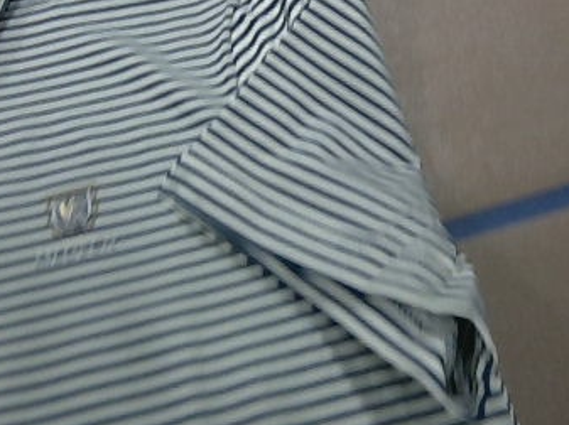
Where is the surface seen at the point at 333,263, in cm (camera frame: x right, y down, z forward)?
(1.8, 1.9, 29.1)

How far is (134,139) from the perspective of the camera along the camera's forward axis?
1.117 feet

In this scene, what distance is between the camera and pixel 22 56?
36.9cm

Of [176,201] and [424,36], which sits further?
[424,36]

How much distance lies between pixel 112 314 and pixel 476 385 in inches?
5.44

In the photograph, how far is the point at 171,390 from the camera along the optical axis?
0.29 metres

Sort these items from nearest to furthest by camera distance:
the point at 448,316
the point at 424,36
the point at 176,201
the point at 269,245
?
1. the point at 448,316
2. the point at 269,245
3. the point at 176,201
4. the point at 424,36

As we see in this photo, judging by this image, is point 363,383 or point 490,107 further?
point 490,107

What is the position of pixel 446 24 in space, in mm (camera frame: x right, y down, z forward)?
(74, -86, 349)

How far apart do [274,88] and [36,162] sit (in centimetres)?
10.6

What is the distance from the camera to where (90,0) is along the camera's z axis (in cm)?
37.6

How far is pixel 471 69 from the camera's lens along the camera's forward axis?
337 millimetres

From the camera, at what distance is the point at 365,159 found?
0.31m

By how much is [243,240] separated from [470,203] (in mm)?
91

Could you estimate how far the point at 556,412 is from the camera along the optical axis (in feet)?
0.90

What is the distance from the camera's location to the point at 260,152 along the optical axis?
0.32 m

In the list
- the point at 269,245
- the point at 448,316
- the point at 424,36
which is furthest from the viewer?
the point at 424,36

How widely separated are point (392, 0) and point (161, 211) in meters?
0.14

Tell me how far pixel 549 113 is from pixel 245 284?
14.6cm

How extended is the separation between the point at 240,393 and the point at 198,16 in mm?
176

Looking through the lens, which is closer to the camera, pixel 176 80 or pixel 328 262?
pixel 328 262

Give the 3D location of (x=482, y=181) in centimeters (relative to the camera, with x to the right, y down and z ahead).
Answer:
(8.1, -1.3, 31.4)

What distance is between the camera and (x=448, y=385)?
0.900ft
